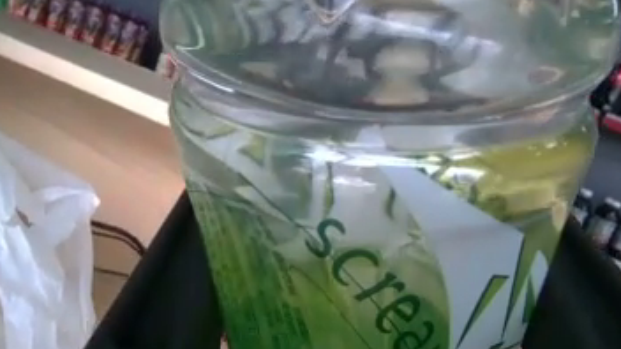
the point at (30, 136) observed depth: 63.1 cm
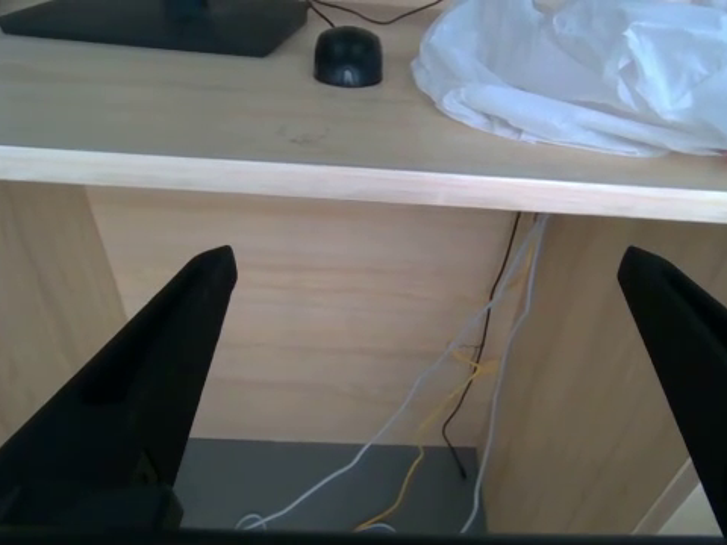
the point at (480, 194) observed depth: 27.7 cm
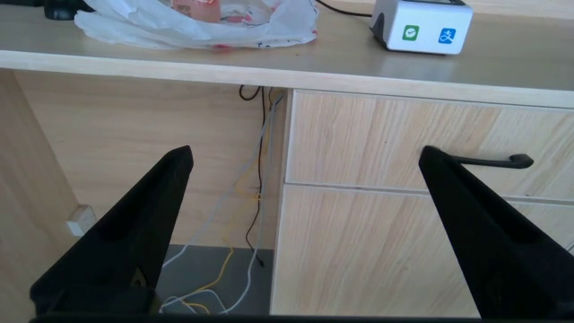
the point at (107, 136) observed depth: 98.1 cm
